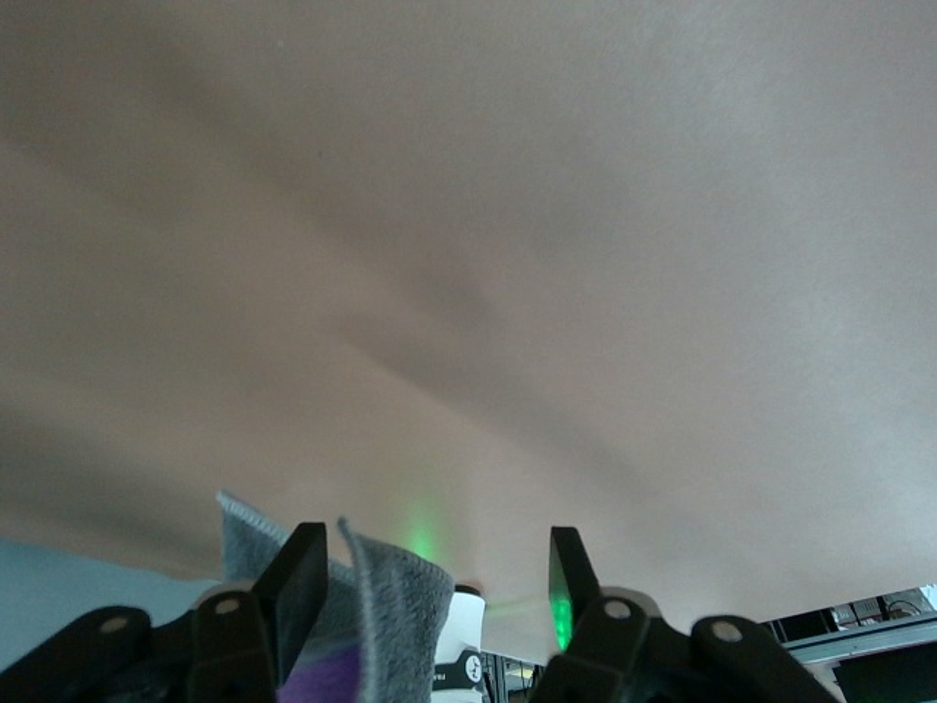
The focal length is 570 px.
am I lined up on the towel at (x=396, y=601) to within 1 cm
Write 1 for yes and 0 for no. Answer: 0
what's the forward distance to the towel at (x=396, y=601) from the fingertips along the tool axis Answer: 1.3 cm
